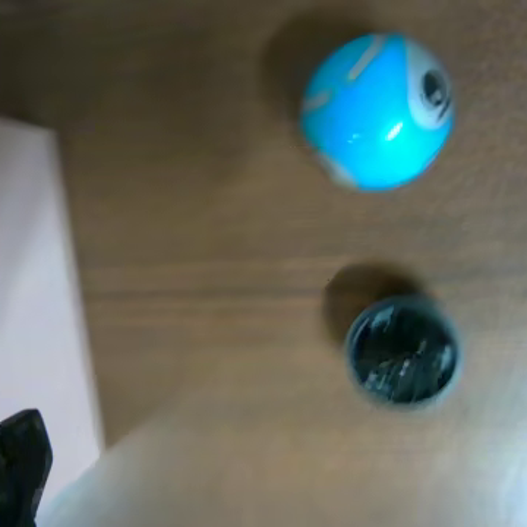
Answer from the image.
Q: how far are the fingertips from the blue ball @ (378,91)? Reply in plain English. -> The distance from the fingertips to the blue ball @ (378,91) is 0.127 m.
